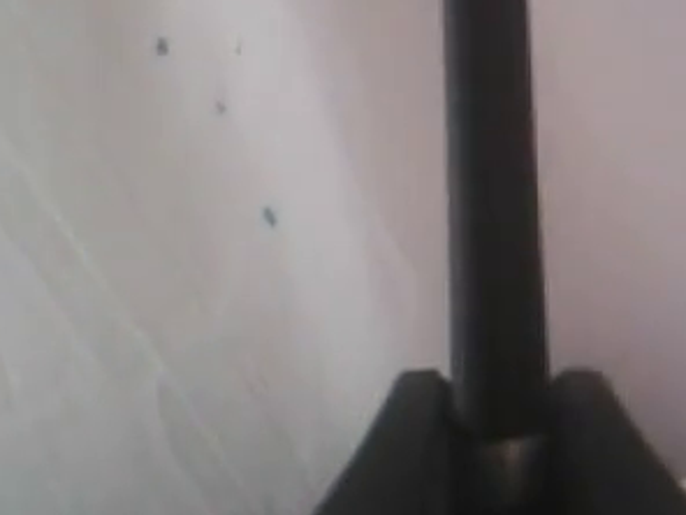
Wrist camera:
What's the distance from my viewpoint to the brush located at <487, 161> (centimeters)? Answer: 11.6
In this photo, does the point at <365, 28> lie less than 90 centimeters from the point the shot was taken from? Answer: Yes.
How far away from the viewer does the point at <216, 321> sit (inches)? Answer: 27.7
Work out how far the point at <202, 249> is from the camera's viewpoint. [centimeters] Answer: 67.7
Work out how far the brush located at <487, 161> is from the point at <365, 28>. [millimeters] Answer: 436
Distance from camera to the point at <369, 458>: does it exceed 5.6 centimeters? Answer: Yes.
